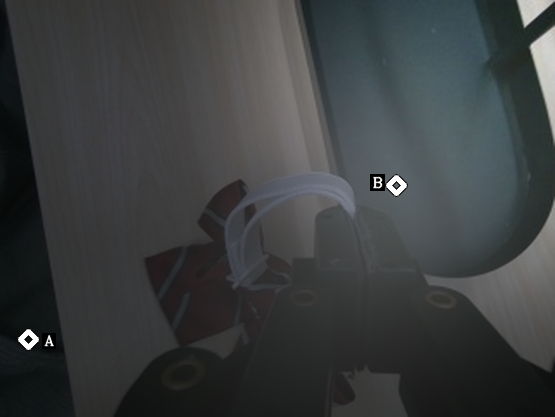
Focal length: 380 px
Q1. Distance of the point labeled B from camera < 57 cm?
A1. yes

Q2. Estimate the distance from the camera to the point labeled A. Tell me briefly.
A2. Approximately 36.5 cm.

